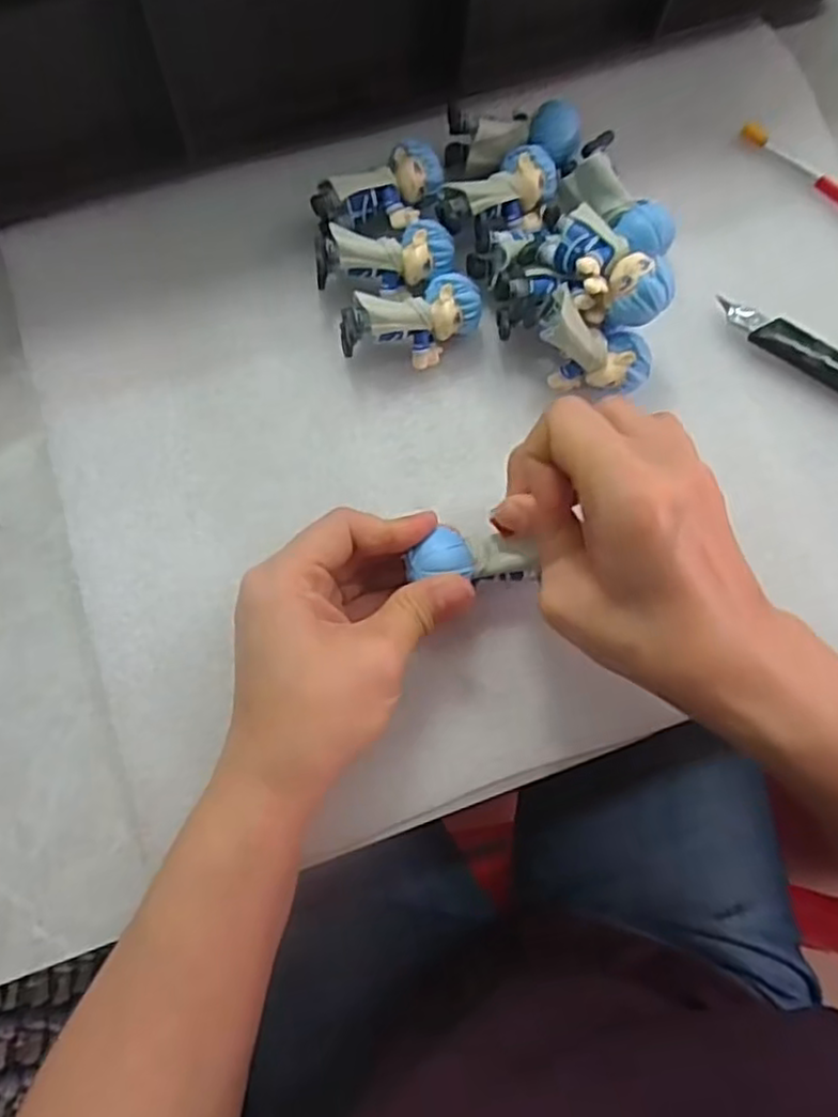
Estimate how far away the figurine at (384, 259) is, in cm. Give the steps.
Opposite edges: (315, 259), (454, 253)
Physical size ~ 6.3 cm
Size in the image = sqrt((454 - 315)**2 + (259 - 253)**2) = 139 px
Focal length ~ 730 px
Depth = focal length * physical size / size in the image = 730 * 6.3 / 139 = 33.1 cm
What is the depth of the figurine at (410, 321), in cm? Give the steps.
Opposite edges: (340, 340), (482, 312)
Physical size ~ 6.4 cm
Size in the image = sqrt((482 - 340)**2 + (340 - 312)**2) = 145 px
Depth = focal length * physical size / size in the image = 730 * 6.4 / 145 = 32.2 cm
